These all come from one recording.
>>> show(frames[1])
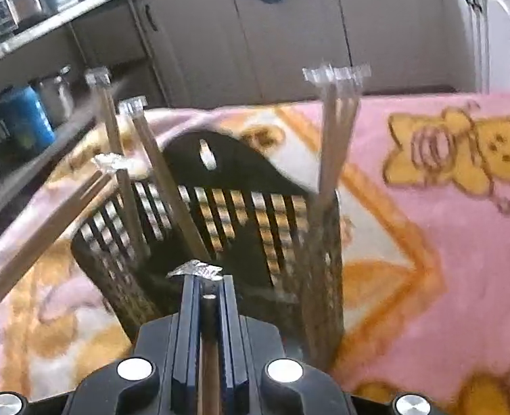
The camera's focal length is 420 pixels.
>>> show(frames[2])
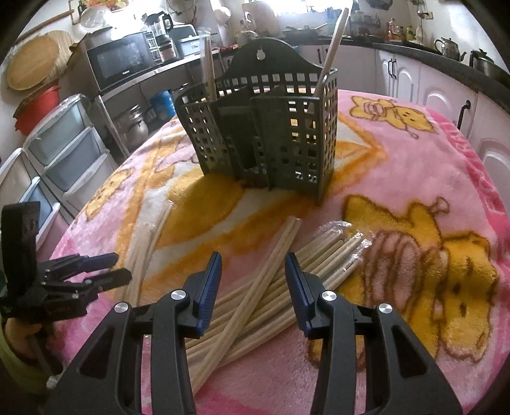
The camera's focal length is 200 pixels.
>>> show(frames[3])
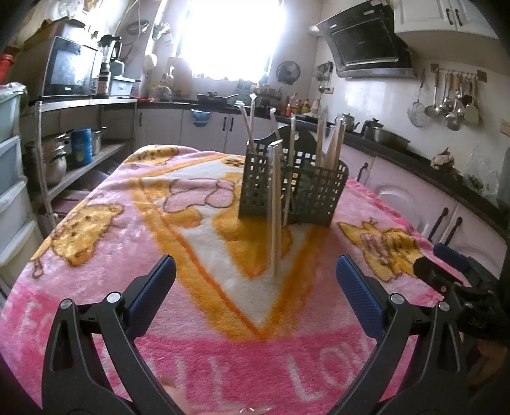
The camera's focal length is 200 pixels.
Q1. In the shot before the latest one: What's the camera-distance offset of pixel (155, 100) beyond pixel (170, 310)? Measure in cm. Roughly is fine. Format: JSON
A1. {"value_cm": 85}

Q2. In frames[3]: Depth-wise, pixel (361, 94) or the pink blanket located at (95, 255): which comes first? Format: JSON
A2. {"value": "pink blanket located at (95, 255)"}

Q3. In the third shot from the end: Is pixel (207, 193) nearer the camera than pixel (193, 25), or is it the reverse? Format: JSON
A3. {"value": "pixel (207, 193)"}

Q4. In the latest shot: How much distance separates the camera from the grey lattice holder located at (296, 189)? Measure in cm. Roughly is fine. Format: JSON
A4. {"value_cm": 32}

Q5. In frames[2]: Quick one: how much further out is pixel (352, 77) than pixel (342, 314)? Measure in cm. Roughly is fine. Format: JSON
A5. {"value_cm": 104}

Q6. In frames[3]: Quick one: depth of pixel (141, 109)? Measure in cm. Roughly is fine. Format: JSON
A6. {"value_cm": 135}

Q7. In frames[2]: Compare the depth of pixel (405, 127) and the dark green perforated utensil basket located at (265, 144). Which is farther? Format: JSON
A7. {"value": "pixel (405, 127)"}

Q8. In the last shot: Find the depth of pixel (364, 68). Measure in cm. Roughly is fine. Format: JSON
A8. {"value_cm": 111}

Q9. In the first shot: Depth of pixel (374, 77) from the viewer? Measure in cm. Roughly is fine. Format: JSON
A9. {"value_cm": 161}

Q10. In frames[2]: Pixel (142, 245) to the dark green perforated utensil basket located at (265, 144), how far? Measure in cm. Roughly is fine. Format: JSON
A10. {"value_cm": 18}

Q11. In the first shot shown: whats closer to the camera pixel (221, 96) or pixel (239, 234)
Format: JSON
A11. {"value": "pixel (239, 234)"}

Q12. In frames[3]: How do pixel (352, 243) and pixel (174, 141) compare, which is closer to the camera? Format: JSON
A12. {"value": "pixel (352, 243)"}

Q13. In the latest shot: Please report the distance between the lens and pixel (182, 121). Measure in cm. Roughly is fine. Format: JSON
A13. {"value_cm": 151}

